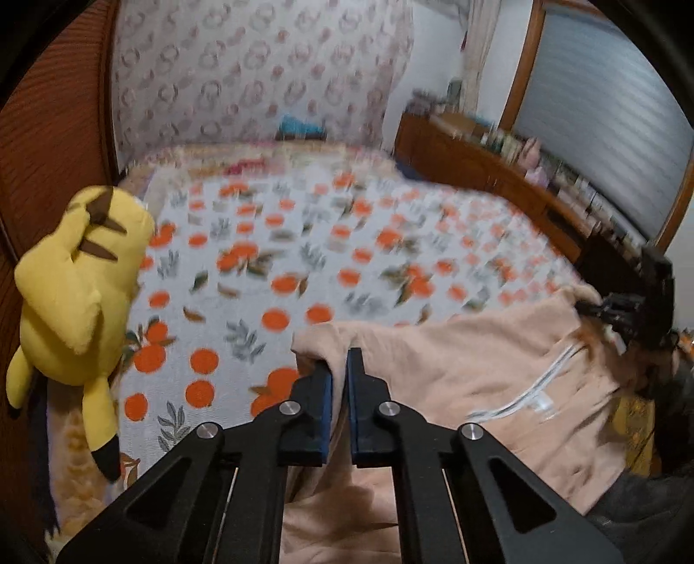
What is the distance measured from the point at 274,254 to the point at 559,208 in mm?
1445

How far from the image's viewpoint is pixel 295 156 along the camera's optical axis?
1.125 meters

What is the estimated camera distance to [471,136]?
1.443 m

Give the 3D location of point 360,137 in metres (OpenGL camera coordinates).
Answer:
(0.170, 1.276, -1.952)

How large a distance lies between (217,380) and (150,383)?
0.050m

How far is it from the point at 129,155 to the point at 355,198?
2.092 m

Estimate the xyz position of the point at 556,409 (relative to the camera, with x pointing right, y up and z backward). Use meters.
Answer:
(0.188, -0.102, -0.159)

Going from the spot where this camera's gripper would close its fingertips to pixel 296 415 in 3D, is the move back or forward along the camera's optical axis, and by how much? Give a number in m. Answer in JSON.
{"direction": "back", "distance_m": 0.061}

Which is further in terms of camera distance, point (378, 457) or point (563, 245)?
point (563, 245)

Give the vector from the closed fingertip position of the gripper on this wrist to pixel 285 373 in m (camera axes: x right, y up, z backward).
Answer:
(-0.035, -0.018, -0.036)

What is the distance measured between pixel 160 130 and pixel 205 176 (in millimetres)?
1158

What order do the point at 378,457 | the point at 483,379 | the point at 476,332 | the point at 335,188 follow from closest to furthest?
1. the point at 378,457
2. the point at 483,379
3. the point at 476,332
4. the point at 335,188

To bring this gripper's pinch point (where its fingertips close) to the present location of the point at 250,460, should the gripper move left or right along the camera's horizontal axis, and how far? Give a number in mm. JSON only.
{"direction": "left", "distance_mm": 21}

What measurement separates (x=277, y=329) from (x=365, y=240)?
0.143m

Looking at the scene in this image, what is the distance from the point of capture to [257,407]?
0.149 meters

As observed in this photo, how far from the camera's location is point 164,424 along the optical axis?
0.410 feet

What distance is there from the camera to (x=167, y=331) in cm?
16.7

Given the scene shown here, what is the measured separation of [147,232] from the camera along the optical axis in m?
0.424

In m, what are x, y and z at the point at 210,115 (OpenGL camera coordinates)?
(-0.922, 1.254, -1.434)

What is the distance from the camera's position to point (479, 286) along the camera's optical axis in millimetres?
273

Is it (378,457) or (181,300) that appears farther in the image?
(181,300)

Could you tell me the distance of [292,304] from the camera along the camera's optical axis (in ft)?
0.675

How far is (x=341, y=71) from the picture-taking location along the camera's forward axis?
1.497m

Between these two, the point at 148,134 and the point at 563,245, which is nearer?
the point at 563,245

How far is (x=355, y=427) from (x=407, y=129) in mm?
2406

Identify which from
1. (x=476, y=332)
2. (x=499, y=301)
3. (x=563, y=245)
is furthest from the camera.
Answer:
(x=563, y=245)

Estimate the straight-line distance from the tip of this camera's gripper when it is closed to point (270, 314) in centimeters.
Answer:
8.5
